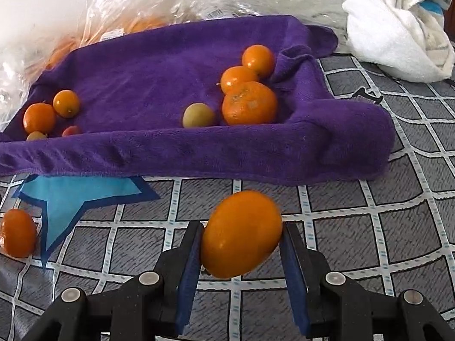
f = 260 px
(1) What's the grasp width for the orange fruit at pixel [241, 235]?
A. 0.07 metres
B. 0.04 metres
Solution: B. 0.04 metres
(2) Which sits in front relative to the camera, the orange fruit at pixel [241, 235] or the purple towel at pixel [152, 75]?
A. the purple towel
B. the orange fruit
Solution: B. the orange fruit
